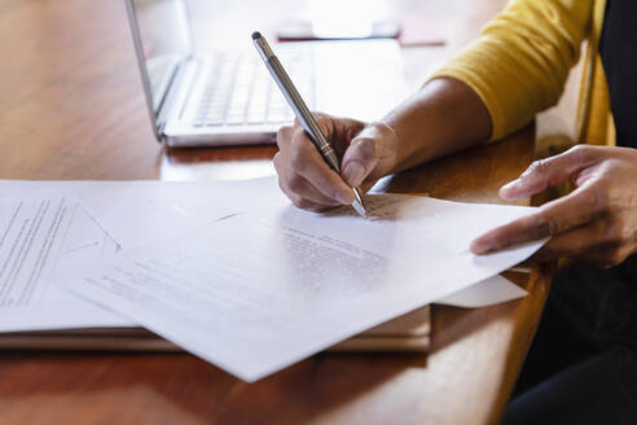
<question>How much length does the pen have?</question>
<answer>5.8 in</answer>
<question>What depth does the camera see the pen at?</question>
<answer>26.3 in</answer>
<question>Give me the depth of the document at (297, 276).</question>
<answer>23.2 in</answer>
